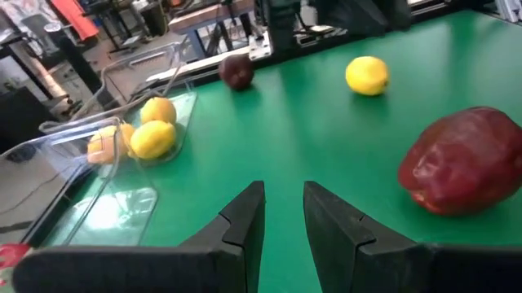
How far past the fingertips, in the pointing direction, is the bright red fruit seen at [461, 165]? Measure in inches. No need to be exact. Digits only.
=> 3
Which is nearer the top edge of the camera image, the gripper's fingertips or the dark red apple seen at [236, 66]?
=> the dark red apple seen at [236, 66]
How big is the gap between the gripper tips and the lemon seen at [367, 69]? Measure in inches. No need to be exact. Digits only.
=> 12
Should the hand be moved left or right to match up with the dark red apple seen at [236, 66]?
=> left
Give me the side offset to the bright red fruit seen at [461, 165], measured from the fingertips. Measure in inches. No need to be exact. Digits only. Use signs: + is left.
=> -5
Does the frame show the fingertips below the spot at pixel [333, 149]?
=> yes
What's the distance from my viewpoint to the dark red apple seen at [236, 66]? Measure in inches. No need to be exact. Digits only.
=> 19
